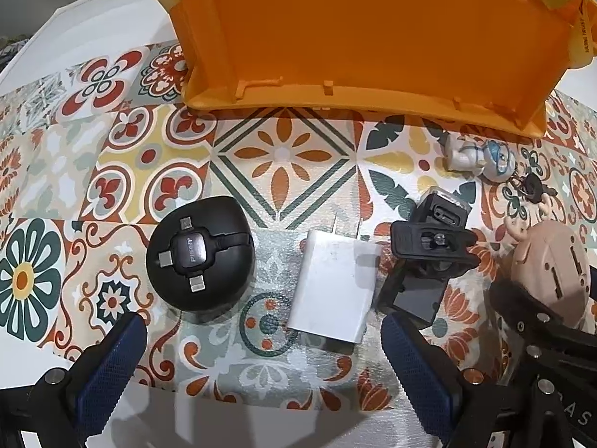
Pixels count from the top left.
Suppose the white plug block located at column 335, row 285 stays put and the round black gadget gets nudged away from it. Seen from the camera, does the round black gadget slide left or right? Left.
On a slide of this picture viewed from its printed side, which way from the round black gadget is the white plug block located at column 335, row 285, right or left? Right.
